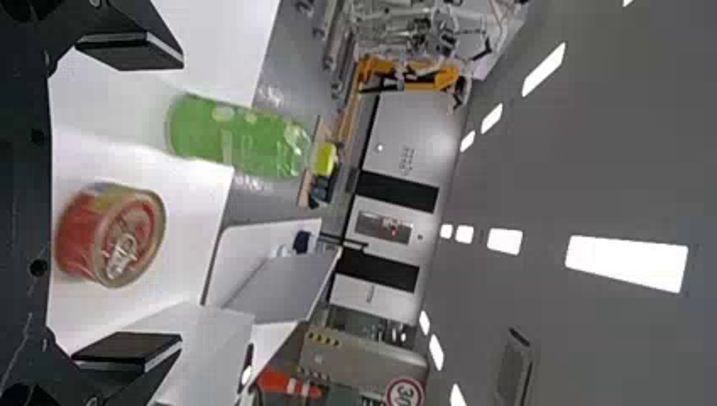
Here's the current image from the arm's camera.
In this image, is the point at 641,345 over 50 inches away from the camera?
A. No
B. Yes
B.
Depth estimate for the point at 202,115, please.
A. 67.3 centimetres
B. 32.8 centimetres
B.
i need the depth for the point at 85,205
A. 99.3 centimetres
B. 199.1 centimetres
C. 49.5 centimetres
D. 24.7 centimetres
D.
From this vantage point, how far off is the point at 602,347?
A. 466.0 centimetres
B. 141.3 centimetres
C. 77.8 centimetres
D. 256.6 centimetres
D.
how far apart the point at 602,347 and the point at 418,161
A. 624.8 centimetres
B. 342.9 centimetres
A.
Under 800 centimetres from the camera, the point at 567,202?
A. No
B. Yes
B.
